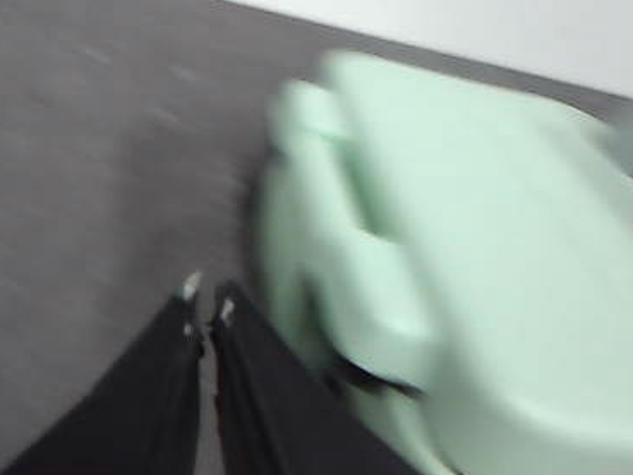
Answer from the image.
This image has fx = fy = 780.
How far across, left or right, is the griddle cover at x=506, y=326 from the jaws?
9.0 cm right.
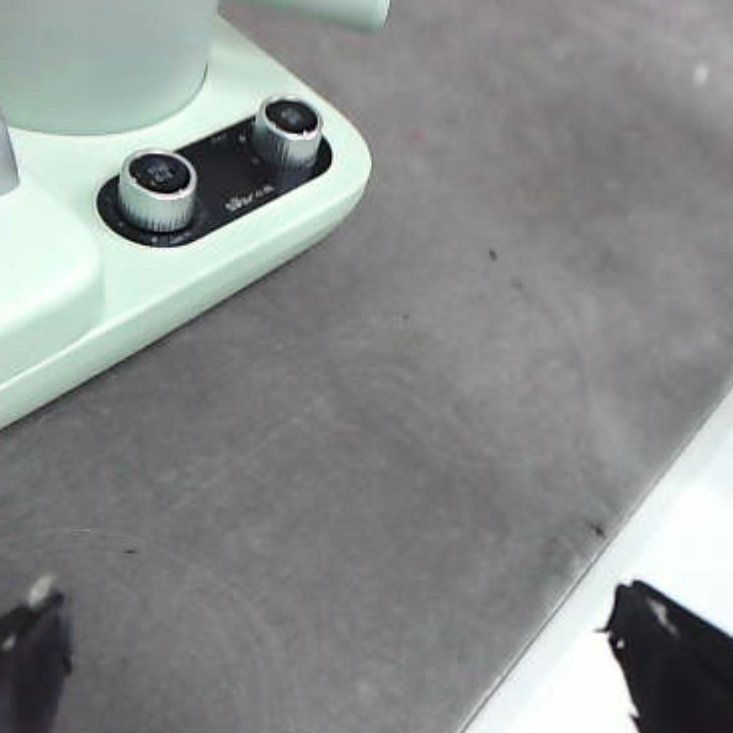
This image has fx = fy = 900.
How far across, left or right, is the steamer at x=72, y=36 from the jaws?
11.4 cm left.
